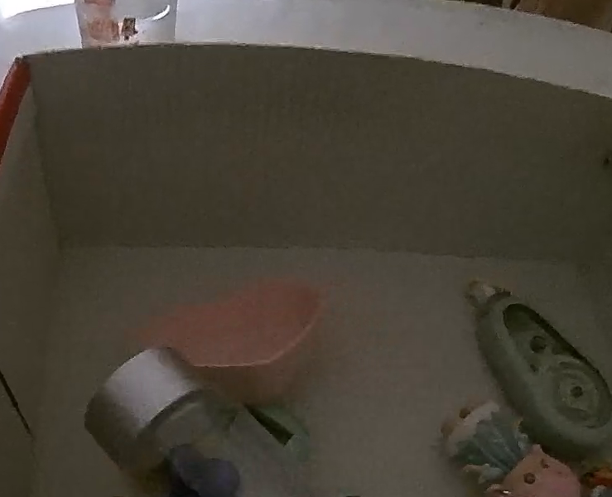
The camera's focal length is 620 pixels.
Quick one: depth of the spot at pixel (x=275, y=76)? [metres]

0.235m, roughly.

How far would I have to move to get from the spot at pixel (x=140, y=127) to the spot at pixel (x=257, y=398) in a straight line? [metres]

Close to 0.116m.

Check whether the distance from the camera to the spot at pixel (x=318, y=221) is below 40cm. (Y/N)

Y

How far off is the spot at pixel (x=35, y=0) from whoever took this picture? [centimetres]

That's 210.5cm.

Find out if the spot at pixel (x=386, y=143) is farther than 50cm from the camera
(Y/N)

N

